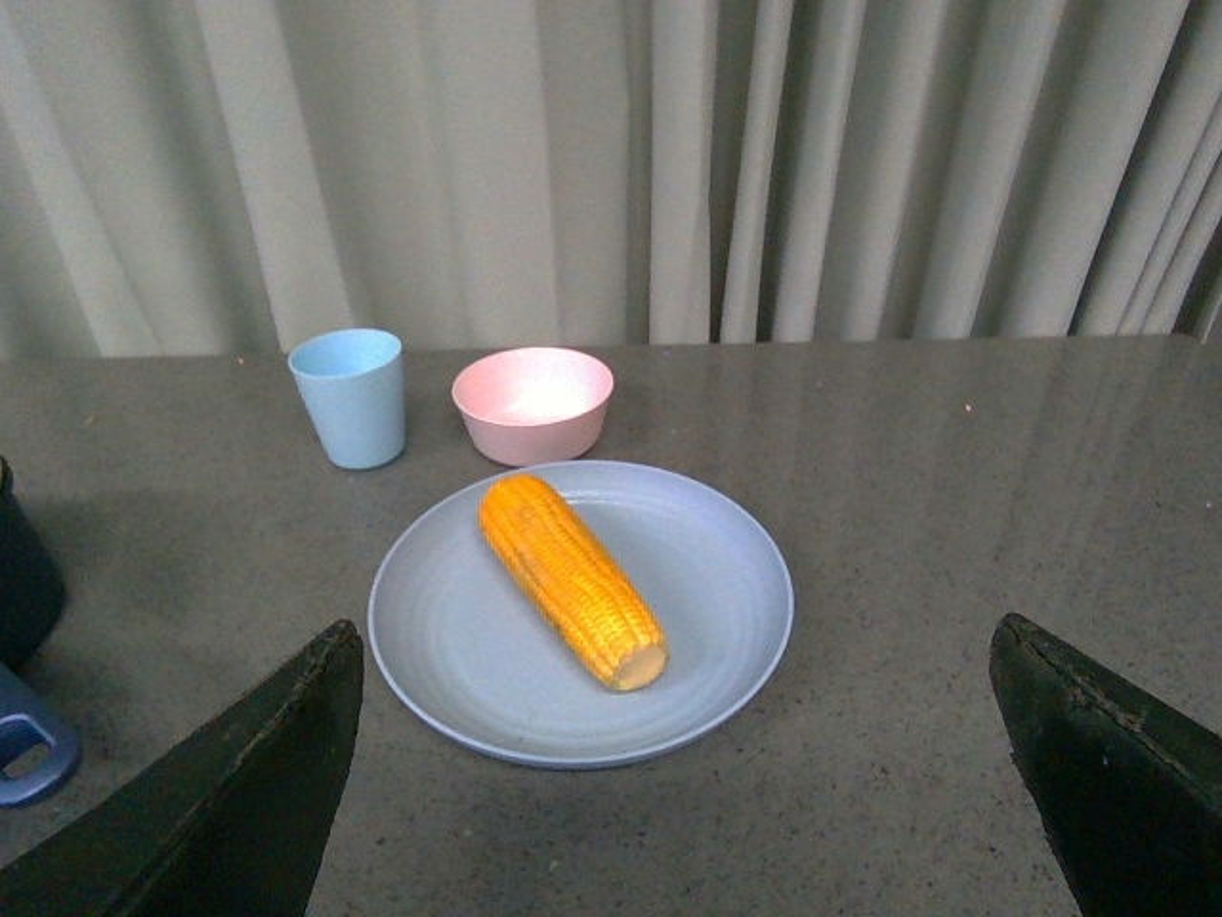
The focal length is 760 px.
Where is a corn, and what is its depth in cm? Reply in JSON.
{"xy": [569, 579], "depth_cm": 38.3}
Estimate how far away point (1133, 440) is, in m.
0.580
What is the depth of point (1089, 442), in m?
0.577
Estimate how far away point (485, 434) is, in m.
0.540
